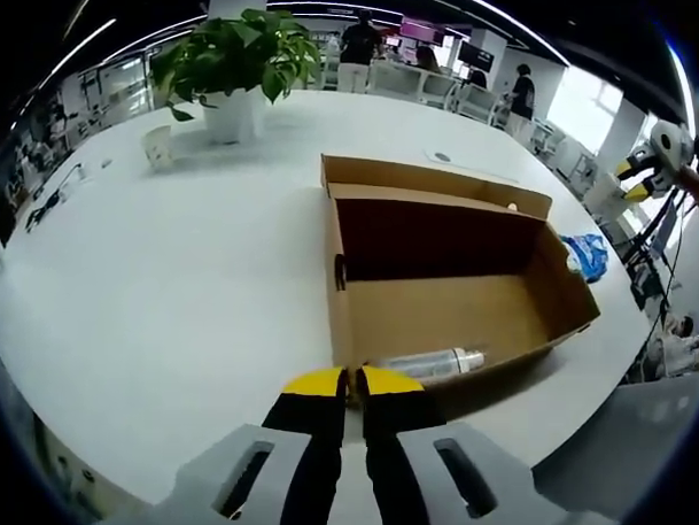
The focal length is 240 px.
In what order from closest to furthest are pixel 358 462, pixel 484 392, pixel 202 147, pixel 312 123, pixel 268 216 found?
1. pixel 358 462
2. pixel 484 392
3. pixel 268 216
4. pixel 202 147
5. pixel 312 123

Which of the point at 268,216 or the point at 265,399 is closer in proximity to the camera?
the point at 265,399

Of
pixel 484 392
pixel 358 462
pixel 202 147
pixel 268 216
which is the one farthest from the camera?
pixel 202 147

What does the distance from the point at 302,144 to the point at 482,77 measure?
3.525 metres

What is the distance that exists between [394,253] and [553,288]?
0.744 feet

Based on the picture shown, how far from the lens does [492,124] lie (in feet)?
9.183

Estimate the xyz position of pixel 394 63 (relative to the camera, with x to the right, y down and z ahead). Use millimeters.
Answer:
(371, -1687, 1521)

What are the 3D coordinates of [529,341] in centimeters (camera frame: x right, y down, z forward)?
(22.2, 9.9, 22.7)

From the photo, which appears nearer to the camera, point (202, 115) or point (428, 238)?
point (428, 238)

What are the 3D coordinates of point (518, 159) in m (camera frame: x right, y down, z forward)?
(0.627, -0.385, 0.681)

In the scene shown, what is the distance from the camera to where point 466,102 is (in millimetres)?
2485

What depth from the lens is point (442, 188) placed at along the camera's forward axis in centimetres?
36.8

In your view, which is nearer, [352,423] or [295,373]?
[352,423]

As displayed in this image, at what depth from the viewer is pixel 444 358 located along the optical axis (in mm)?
183

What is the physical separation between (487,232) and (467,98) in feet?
11.145

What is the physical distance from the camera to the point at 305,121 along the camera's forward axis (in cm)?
54.8

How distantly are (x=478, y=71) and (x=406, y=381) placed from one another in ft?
12.788

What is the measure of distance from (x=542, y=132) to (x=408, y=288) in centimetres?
499.9

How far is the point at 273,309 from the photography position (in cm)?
22.6

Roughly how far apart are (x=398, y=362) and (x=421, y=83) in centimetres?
220.2

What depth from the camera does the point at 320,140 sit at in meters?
0.470

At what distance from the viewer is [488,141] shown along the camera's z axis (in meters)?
0.714

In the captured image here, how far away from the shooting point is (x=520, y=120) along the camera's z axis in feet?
7.691
